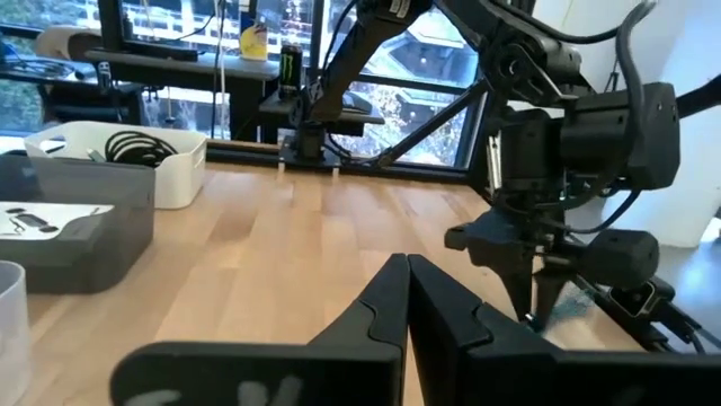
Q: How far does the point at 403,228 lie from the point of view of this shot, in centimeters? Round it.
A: 55 cm.
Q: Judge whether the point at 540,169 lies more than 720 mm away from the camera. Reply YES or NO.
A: NO.
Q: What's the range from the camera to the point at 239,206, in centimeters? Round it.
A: 54 cm.
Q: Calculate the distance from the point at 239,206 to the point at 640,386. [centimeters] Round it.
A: 55 cm.
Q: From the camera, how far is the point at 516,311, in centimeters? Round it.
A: 37 cm.
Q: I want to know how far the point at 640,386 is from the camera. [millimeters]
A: 34 mm.
